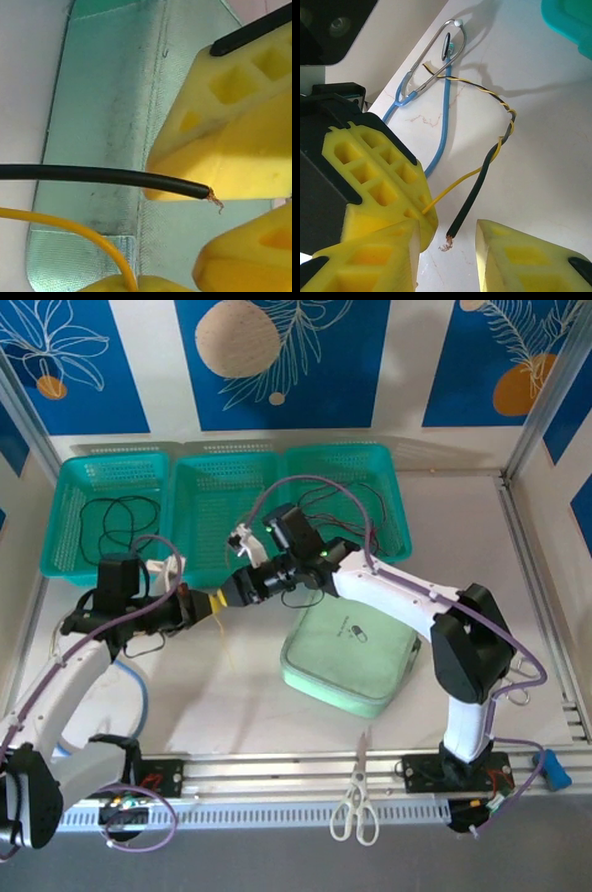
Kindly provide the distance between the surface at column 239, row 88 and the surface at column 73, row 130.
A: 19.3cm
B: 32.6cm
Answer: A
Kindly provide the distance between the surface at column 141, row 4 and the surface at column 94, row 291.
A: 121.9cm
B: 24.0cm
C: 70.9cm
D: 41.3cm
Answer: B
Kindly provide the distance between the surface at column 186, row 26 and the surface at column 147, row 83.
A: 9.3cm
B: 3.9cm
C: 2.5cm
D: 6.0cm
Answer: D
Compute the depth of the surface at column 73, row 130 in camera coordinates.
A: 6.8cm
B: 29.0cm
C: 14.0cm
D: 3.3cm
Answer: B
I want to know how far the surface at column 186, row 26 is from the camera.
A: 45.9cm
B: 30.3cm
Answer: B
